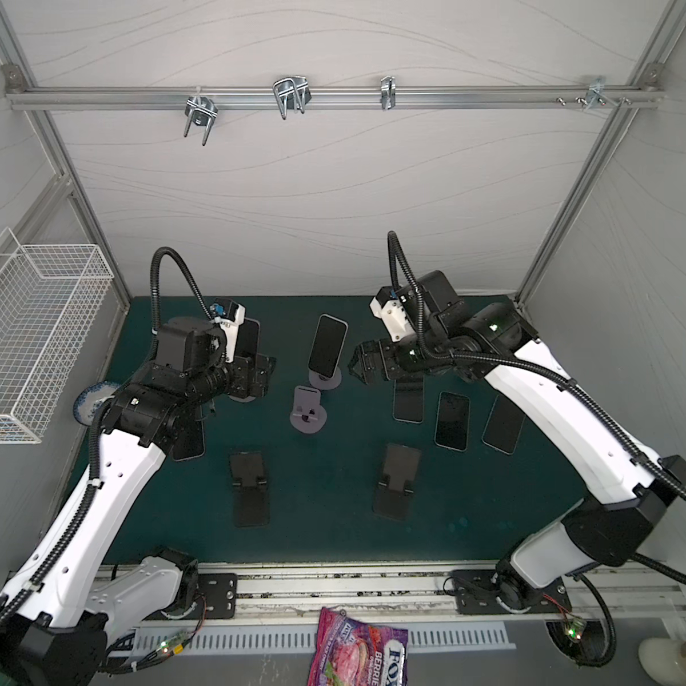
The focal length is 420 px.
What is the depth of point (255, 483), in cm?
84.1
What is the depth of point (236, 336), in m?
0.636
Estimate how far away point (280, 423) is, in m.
0.977
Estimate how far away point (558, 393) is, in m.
0.455
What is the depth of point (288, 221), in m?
1.117
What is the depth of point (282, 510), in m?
0.851
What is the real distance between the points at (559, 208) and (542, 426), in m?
0.813
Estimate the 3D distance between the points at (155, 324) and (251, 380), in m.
0.185
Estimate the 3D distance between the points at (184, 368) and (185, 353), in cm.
1.9
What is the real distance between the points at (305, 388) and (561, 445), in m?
0.534
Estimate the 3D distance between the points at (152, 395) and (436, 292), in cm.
37.3
